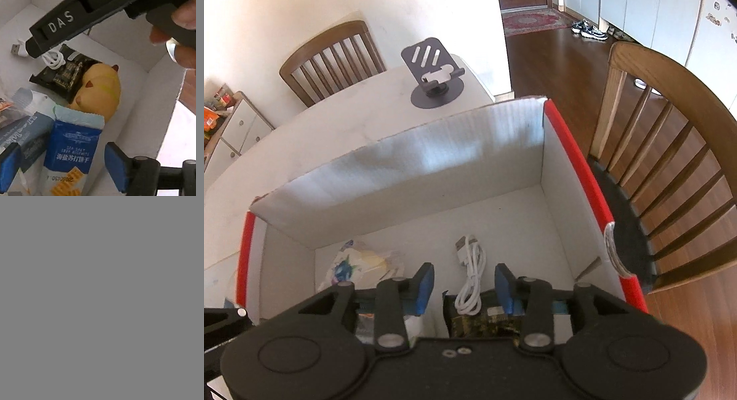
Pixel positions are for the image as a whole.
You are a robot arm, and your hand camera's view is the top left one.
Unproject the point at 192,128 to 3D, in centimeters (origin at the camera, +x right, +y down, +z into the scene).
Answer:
(13.3, 4.3, 30.5)

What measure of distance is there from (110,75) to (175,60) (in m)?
0.093

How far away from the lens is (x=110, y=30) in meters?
0.285

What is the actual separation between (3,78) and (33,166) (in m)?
0.115

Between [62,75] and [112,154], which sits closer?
[112,154]

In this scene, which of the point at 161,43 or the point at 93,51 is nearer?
the point at 161,43

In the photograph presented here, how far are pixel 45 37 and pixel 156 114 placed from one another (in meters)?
0.113

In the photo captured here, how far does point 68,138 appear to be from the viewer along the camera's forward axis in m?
0.187

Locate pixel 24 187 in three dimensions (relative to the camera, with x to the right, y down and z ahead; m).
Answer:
(-0.058, 0.074, 0.175)

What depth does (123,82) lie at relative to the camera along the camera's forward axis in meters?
0.293

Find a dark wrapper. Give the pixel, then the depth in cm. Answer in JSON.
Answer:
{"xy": [62, 77], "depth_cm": 23.7}

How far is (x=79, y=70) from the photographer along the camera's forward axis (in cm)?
24.4

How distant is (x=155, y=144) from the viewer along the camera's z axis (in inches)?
6.13

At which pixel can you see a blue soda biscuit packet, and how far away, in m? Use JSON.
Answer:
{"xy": [68, 161], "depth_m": 0.188}

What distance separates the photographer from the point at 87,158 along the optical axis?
0.197m

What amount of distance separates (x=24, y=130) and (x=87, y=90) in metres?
0.074

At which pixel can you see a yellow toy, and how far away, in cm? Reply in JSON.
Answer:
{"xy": [100, 87], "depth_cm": 22.7}

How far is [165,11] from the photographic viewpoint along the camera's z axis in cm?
12.8

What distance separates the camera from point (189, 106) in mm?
1327

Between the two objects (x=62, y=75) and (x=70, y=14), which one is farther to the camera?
(x=62, y=75)
